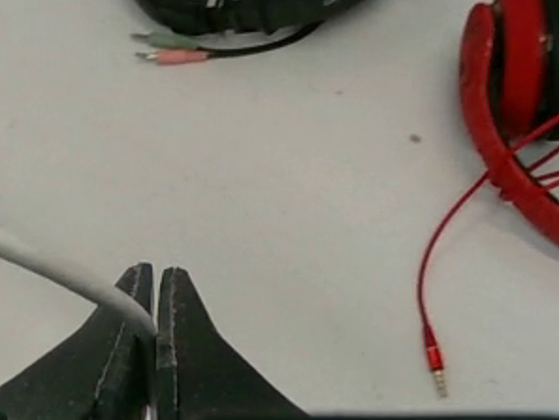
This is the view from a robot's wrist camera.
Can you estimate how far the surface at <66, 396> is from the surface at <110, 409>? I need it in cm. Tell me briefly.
Approximately 0.6 cm.
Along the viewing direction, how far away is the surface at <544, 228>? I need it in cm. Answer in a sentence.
Its depth is about 41.0 cm.
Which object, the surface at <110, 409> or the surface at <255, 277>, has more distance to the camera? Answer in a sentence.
The surface at <255, 277> is more distant.
